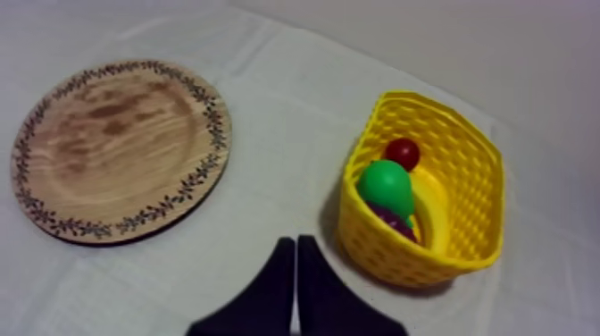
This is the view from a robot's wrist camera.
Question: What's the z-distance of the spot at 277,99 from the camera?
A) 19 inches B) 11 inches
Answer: A) 19 inches

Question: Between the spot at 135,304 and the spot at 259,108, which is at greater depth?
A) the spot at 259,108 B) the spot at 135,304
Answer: A) the spot at 259,108

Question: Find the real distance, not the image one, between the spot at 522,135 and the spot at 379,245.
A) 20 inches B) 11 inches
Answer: A) 20 inches

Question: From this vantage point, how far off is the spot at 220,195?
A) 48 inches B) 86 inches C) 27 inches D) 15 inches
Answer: D) 15 inches

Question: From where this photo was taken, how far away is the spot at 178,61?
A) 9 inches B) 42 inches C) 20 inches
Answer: C) 20 inches

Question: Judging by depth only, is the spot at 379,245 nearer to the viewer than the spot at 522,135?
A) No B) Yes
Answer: B) Yes

